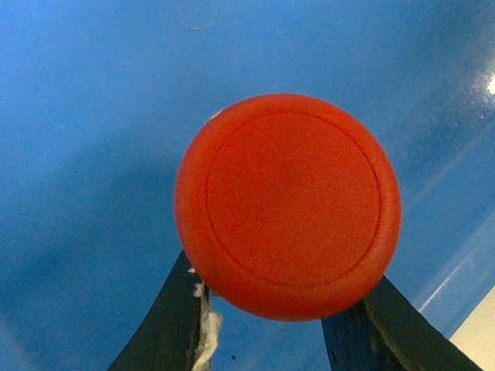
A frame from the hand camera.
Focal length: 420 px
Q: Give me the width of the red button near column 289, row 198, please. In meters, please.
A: Best guess: 0.038 m.
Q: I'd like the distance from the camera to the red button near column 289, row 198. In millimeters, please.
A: 70 mm, roughly.
